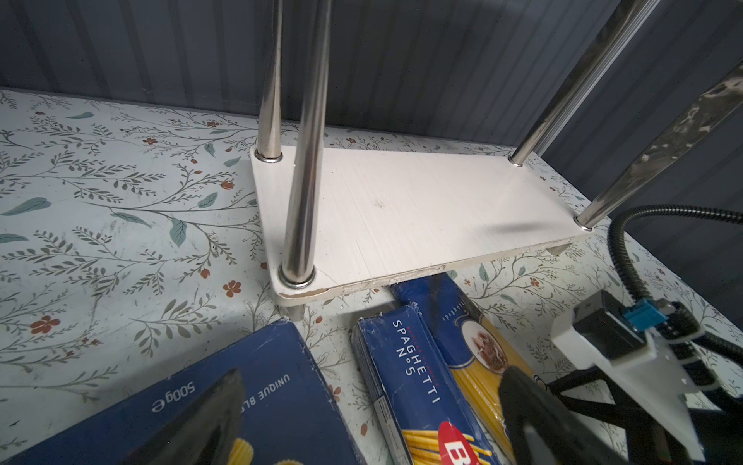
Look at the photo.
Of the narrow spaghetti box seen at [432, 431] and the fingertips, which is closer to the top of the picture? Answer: the fingertips
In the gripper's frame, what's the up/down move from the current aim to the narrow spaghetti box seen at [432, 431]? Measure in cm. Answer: 11.9 down
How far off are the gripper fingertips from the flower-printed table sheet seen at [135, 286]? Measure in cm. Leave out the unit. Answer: 25.6
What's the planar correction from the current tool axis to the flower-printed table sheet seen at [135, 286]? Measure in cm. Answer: 21.2 to the left / 5.8 down
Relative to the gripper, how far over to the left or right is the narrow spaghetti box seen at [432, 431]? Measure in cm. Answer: 4.5 to the right
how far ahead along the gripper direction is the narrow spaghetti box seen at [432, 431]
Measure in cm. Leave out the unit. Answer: 4.7
